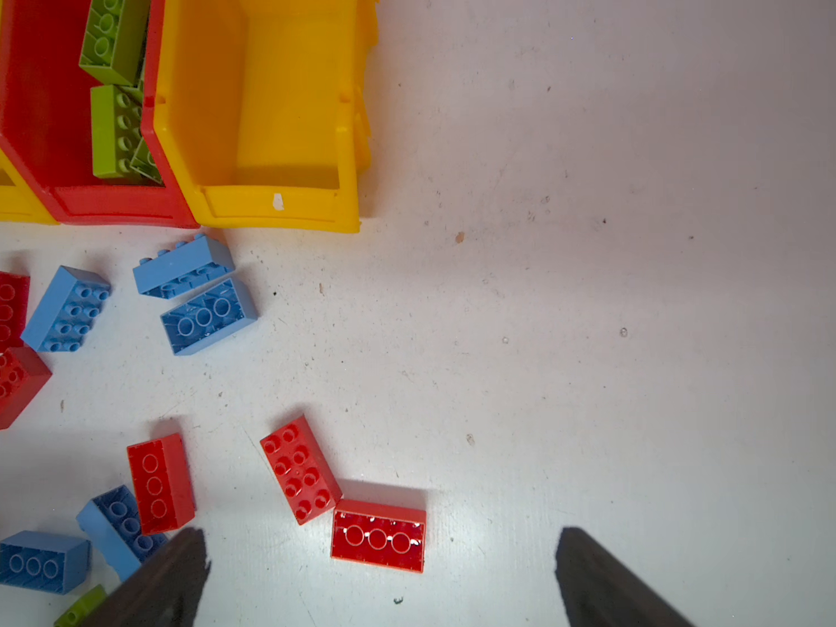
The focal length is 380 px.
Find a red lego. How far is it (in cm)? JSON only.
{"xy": [291, 449], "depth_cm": 27.2}
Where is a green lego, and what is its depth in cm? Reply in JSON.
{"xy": [112, 50], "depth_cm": 27.6}
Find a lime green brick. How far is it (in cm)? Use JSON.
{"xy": [115, 110], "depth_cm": 28.8}
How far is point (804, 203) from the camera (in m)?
0.242
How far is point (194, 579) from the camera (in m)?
0.089
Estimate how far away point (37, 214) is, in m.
0.293
